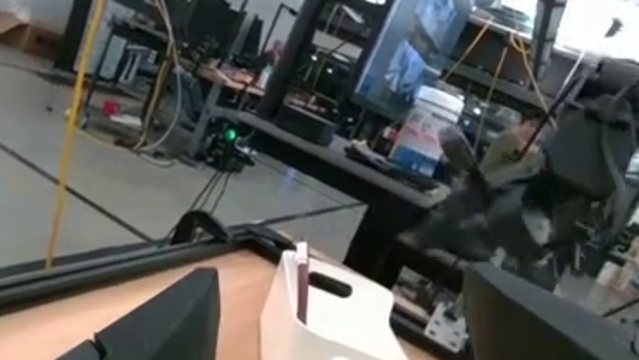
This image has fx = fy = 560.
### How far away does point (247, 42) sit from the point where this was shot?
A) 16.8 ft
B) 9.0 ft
A

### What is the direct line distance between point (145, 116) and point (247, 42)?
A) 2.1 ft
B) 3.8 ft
B

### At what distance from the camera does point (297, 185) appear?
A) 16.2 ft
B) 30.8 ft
A

